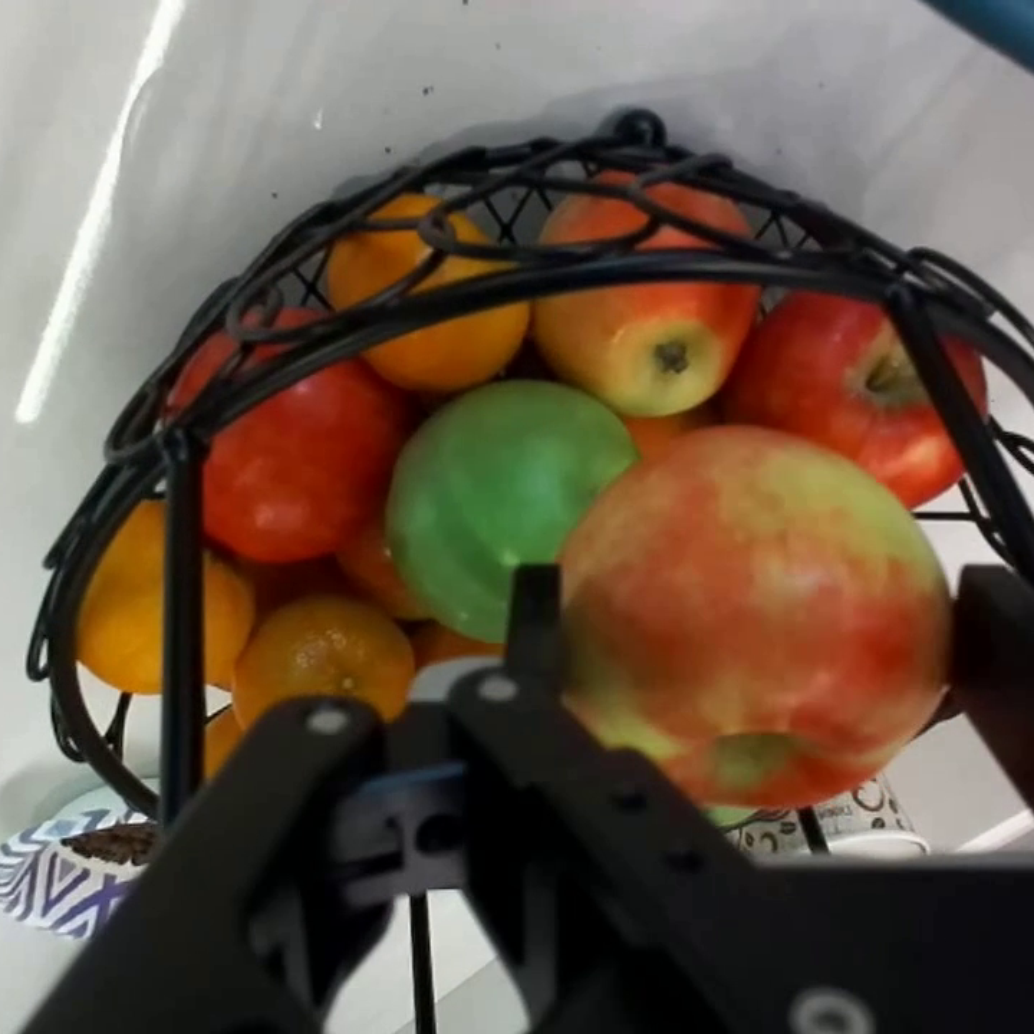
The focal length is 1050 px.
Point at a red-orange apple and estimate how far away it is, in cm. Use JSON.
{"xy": [756, 590], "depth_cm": 15.0}
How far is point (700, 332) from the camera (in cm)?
27.2
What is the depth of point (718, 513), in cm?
15.8
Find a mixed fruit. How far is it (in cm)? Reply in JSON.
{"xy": [641, 397], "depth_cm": 28.3}
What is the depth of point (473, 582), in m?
0.263
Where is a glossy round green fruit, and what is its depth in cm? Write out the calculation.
Position in the image: (513, 457)
Opposite edges: (415, 594), (569, 388)
Apparent span = √((569 - 415)² + (594 - 388)²) = 257 px
Real span ≈ 6.6 cm
Depth = focal length × real span / apparent span = 1050 × 6.6 / 257 = 27.0 cm
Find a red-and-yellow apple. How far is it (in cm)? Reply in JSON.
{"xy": [825, 385], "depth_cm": 27.2}
